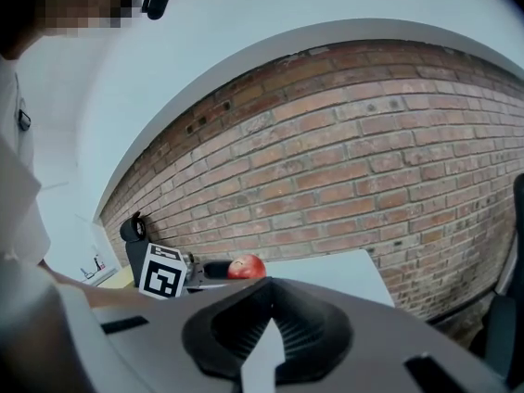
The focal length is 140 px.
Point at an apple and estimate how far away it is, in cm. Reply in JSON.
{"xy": [248, 265], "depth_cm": 26.2}
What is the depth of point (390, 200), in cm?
38.0
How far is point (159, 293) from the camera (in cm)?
15.9
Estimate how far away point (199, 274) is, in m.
0.226
